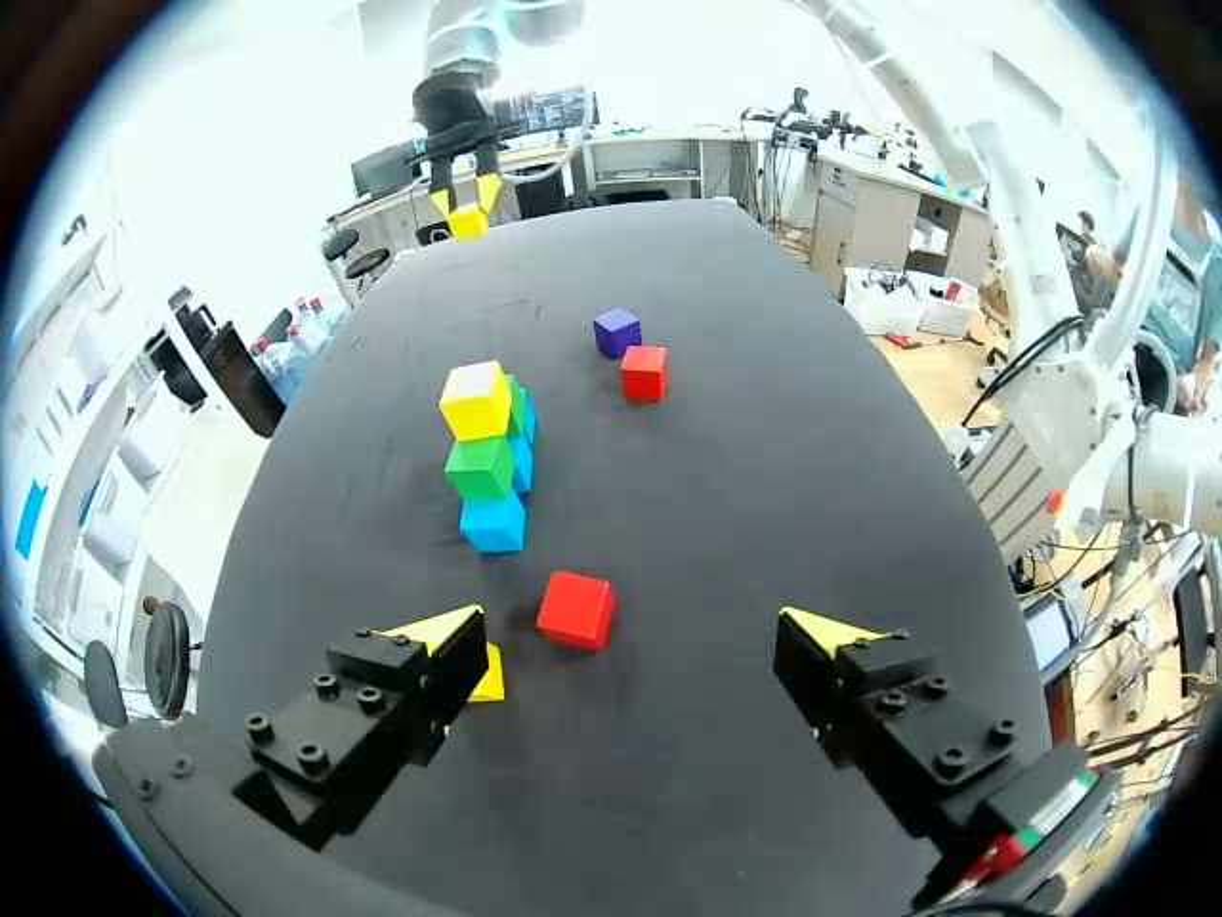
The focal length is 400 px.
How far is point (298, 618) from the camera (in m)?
0.210
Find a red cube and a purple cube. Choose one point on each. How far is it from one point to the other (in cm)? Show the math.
Red cube: pixel (579, 602), depth ≈ 18.9 cm
Purple cube: pixel (617, 329), depth ≈ 32.4 cm
Offset in the image plane ≈ 18.3 cm
Depth offset = 32.4 − 18.9 = 13.5 cm
Total distance = √(offset in the image plane² + depth offset²) = √(18.3² + 13.5²) = 22.7 cm
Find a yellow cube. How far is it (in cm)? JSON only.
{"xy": [478, 400], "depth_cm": 19.8}
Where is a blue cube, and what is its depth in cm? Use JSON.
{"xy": [493, 524], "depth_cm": 21.9}
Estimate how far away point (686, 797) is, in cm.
14.5
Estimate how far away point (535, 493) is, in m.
0.266
